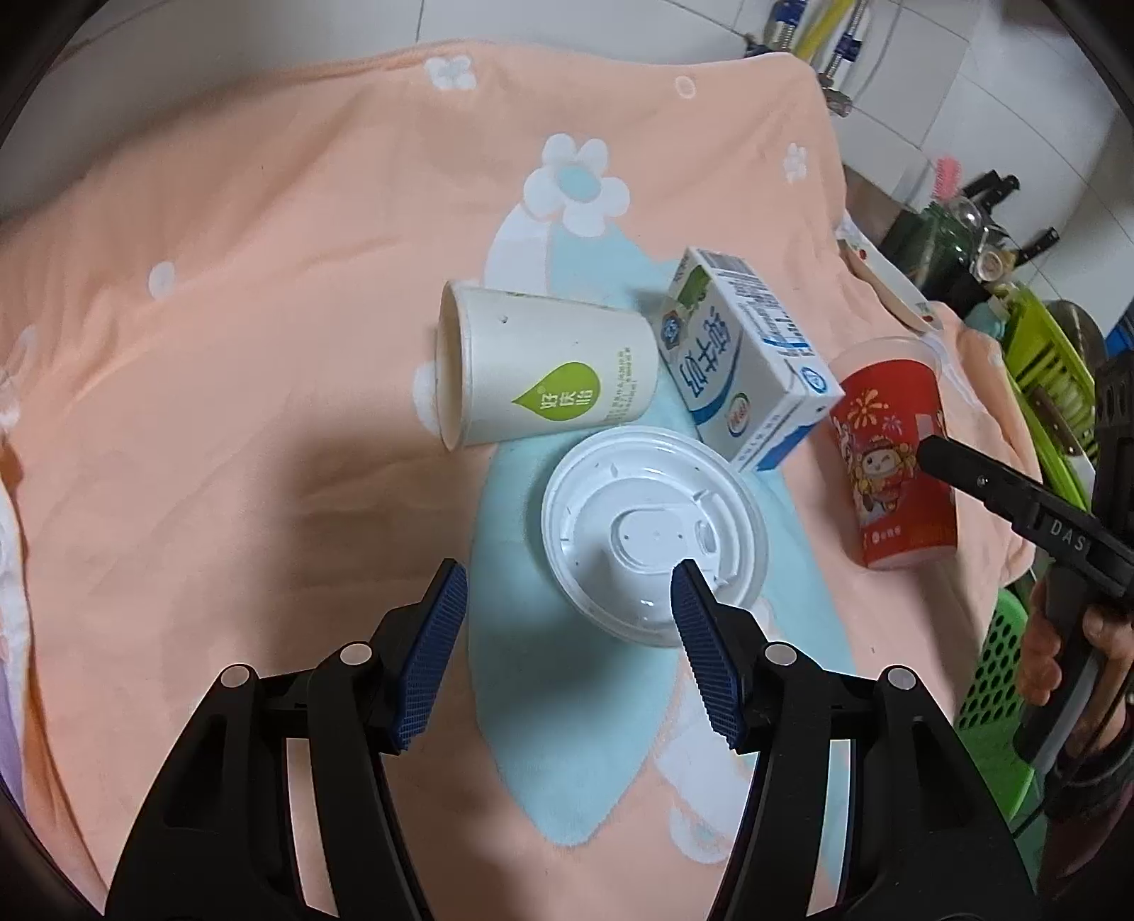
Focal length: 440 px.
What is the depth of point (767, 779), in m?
0.046
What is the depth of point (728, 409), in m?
0.192
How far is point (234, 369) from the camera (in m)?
0.175
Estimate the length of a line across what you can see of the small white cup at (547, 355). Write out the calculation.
Real size ≈ 5.2 cm
Edge pixels: (547, 297), (547, 433)
Size in pixels = 433 - 297 = 136 px
